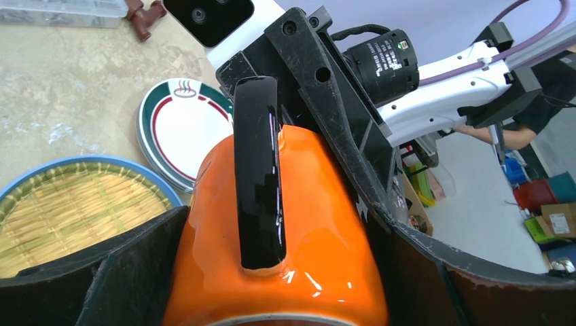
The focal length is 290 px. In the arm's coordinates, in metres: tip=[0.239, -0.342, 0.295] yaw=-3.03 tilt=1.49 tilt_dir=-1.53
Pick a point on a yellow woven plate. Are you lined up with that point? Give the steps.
Yellow woven plate: at (81, 200)
Spot straight below the gripper: (277, 212)
Error right in the image ≈ -0.064 m
Error up in the image ≈ 0.087 m
Image right, in the arm's axes = (cos(yaw), sin(yaw)) = (cos(-3.03), sin(-3.03)) = (-0.994, -0.111)
Image up, in the arm's axes = (-sin(yaw), cos(yaw)) = (0.111, -0.994)
Move = error right × image right + error up × image up = -0.064 × (-0.994, -0.111) + 0.087 × (0.111, -0.994) = (0.073, -0.079) m
New position = tip + move = (0.239, -0.342) + (0.073, -0.079) = (0.312, -0.421) m
Length of the move = √(0.073² + (-0.079)²) = 0.108 m
Lined up (within 0.02 m)? 0.108 ≥ 0.02, so no
